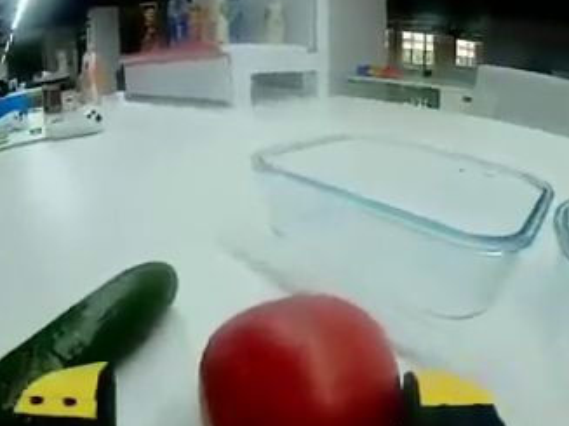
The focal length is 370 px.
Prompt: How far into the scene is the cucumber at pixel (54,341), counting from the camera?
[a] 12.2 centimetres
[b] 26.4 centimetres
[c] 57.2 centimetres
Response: [a] 12.2 centimetres

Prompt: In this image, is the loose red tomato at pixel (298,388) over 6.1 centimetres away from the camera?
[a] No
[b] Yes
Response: [b] Yes

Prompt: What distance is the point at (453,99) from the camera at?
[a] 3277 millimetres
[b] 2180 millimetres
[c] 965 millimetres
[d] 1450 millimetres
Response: [b] 2180 millimetres

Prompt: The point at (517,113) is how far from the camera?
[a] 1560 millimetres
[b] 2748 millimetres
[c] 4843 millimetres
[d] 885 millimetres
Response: [d] 885 millimetres

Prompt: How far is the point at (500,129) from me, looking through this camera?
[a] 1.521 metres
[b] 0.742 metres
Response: [b] 0.742 metres

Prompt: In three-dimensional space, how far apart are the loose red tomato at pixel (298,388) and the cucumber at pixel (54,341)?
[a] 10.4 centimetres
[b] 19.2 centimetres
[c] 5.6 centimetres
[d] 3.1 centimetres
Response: [a] 10.4 centimetres

